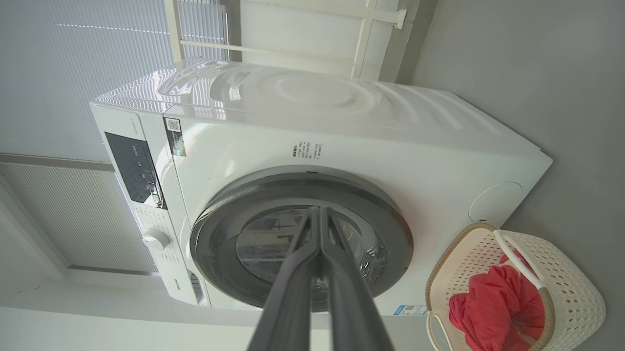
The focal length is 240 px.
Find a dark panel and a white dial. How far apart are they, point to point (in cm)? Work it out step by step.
Dark panel: pixel (134, 168), depth ≈ 43.0 cm
White dial: pixel (155, 238), depth ≈ 51.7 cm
Difference across the image ≈ 14.5 cm
Depth difference = 51.7 − 43.0 = 8.7 cm
Straight-line distance = √(difference across the image² + depth difference²) = √(14.5² + 8.7²) = 16.9 cm
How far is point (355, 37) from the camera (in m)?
1.137
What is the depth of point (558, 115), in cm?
44.6
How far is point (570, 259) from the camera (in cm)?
40.5
